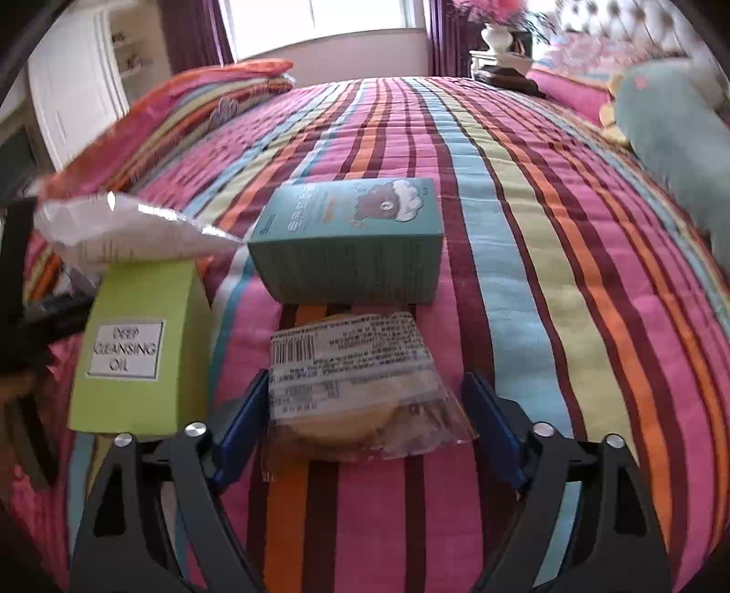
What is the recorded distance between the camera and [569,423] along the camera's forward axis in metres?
0.090

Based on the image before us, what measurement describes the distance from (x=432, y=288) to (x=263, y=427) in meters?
0.094

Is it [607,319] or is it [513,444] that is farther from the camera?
[607,319]

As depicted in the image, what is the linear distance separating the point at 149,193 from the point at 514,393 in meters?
0.544

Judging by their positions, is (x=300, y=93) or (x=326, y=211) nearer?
(x=326, y=211)

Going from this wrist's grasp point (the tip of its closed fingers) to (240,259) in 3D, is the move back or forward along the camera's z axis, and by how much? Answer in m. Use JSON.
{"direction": "forward", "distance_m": 0.044}

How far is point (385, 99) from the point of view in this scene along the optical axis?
1.636 ft

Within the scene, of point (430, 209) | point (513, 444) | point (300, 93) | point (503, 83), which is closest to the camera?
point (513, 444)

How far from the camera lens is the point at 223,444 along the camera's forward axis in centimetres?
6.4

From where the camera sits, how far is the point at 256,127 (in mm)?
461

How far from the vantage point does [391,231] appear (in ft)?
0.345

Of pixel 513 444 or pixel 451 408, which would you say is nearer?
pixel 513 444

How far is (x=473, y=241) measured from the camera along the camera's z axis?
163 millimetres

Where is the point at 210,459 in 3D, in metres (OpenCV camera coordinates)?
(-0.045, 0.044, 0.060)

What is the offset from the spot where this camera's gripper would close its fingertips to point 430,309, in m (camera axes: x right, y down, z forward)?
(0.028, -0.032, 0.010)

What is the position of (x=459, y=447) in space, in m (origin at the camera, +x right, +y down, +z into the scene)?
(0.034, 0.057, 0.095)

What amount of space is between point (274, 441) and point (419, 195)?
0.385 feet

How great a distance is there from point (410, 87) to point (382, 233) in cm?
77.4

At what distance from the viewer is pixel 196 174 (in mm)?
336

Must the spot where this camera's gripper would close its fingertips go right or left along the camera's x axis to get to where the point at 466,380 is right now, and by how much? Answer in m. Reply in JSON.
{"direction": "right", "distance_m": 0.037}

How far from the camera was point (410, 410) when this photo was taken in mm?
91

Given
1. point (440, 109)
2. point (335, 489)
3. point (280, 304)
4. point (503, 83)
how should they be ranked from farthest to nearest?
point (503, 83), point (440, 109), point (280, 304), point (335, 489)

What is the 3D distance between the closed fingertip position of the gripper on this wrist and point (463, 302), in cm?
5.9

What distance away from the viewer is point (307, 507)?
86 mm

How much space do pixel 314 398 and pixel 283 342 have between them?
2.9cm

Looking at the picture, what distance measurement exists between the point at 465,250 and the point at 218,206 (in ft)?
0.773

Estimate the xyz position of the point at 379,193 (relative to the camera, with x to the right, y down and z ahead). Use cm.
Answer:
(0.4, -4.9, 12.2)
